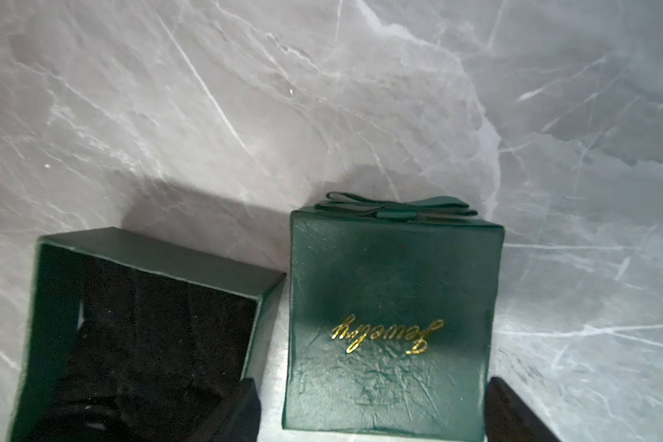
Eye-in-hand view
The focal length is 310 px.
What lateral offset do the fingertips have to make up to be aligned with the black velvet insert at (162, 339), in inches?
It's 3.5 inches left.
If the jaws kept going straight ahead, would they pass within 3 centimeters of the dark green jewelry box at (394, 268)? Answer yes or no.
yes
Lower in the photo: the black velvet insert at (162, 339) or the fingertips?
The fingertips are lower in the photo.
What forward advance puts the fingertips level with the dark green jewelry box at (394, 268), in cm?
3.9 centimeters in the pointing direction.
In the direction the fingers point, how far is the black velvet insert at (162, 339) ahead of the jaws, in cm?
Around 3.2 centimeters forward.
